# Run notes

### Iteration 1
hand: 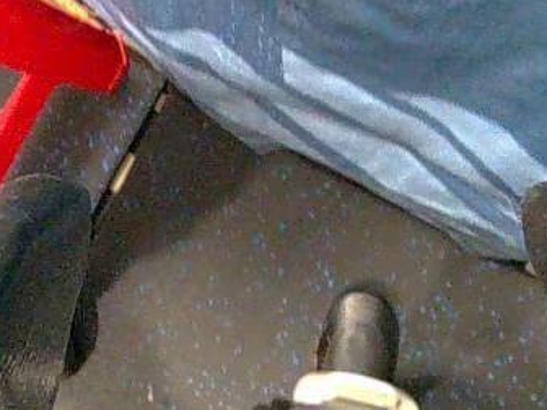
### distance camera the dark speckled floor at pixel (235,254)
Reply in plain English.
That's 65.3 cm.

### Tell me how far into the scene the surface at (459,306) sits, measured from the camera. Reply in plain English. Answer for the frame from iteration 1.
Maybe 62.6 cm.


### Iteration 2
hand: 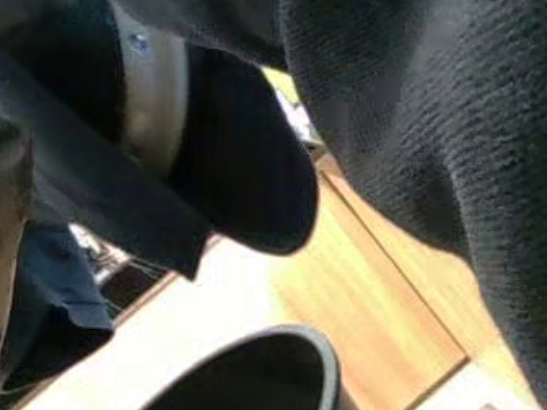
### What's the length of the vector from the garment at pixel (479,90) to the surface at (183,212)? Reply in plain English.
That's roughly 30.3 cm.

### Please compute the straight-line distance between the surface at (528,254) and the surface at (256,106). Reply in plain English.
It comes to 32.0 cm.

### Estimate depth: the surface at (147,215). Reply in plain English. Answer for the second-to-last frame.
66.3 cm, roughly.

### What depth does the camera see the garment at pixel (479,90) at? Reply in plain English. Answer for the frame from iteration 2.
That's 6.2 cm.

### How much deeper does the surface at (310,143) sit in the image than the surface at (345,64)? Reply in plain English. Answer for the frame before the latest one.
It's 12.8 cm deeper.

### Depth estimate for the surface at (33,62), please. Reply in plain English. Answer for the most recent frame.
About 33.3 cm from the camera.

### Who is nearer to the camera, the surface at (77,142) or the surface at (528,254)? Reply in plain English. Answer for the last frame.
Looks like the surface at (528,254).

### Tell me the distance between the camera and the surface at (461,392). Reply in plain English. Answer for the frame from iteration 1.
63.1 cm.

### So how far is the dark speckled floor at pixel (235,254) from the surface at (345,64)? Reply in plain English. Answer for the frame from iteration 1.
~41.2 cm

